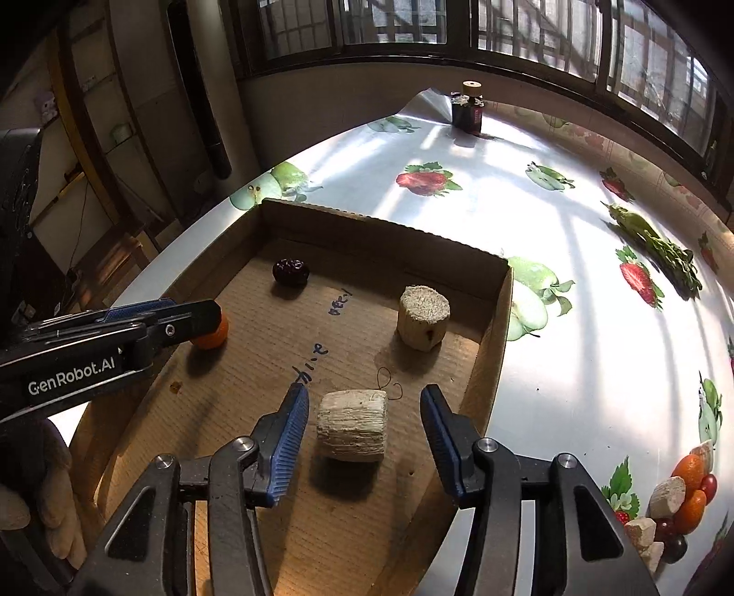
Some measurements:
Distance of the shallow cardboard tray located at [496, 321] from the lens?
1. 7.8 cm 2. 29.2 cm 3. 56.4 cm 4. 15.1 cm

4

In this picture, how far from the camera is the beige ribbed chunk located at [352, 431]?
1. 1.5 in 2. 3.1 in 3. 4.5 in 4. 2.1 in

3

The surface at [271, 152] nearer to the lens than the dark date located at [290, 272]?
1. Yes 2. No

2

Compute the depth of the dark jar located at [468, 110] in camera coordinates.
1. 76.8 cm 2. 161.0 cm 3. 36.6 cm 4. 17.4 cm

3

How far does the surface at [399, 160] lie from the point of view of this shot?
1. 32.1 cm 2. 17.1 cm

1

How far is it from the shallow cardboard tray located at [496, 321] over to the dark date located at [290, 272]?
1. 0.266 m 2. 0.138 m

2

